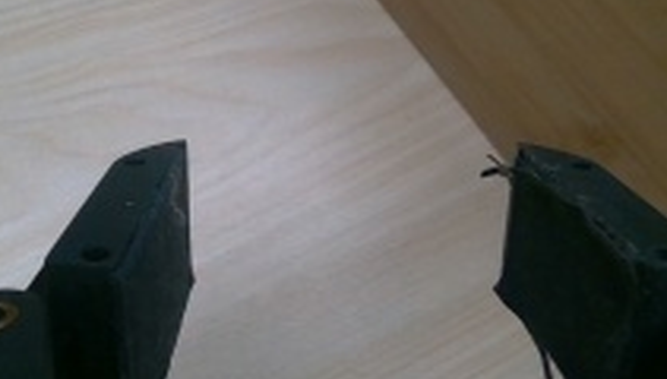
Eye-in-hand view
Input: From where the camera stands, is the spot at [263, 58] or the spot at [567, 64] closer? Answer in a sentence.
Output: From the camera's viewpoint, the closer of the spot at [263, 58] and the spot at [567, 64] is the spot at [567, 64].
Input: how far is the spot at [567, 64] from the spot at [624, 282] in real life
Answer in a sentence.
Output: The actual distance between the spot at [624, 282] and the spot at [567, 64] is close to 9.6 centimetres.
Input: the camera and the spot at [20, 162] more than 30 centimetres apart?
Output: no
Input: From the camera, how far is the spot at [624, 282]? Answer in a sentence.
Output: The range from the camera to the spot at [624, 282] is 7.6 centimetres.
